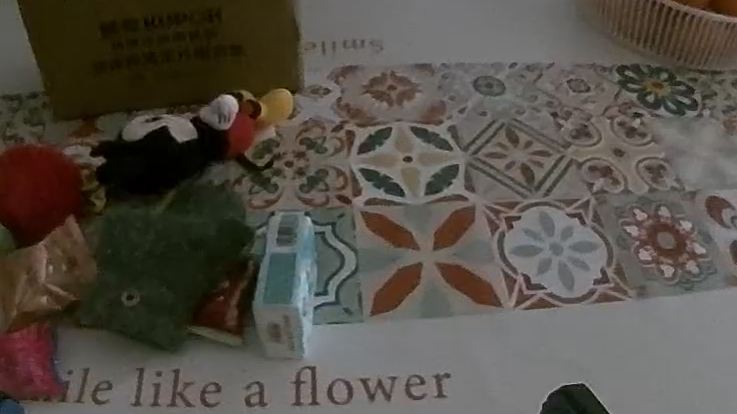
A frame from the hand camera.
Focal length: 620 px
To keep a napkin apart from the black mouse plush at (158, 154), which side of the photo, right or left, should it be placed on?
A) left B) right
B) right
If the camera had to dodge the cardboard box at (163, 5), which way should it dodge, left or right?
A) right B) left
A) right
